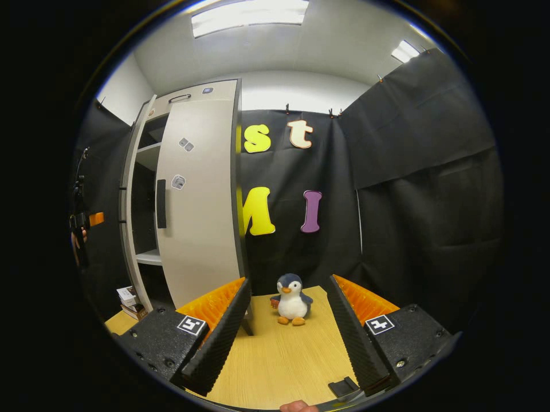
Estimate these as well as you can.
In camera coordinates, the point at column 277, row 234 has a depth of 1103 mm.
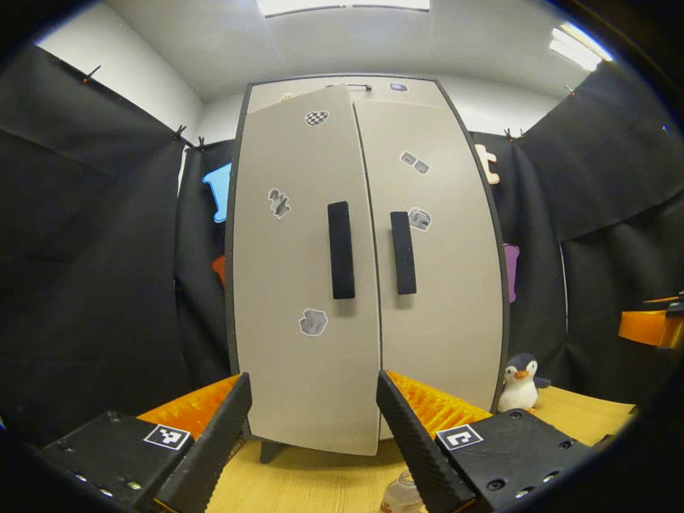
In camera coordinates, the point at column 212, row 234 has a depth of 1097 mm.
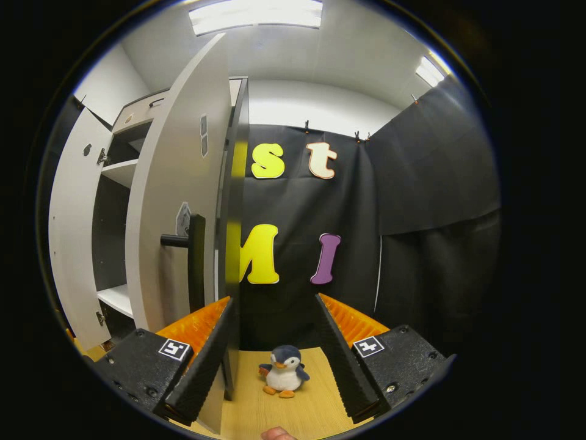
In camera coordinates, the point at column 381, row 277 has a depth of 1012 mm.
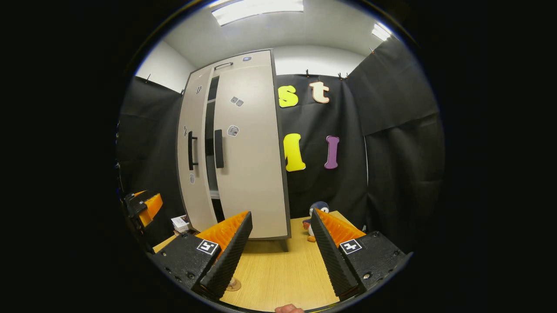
In camera coordinates, the point at column 372, row 177 has a depth of 1003 mm.
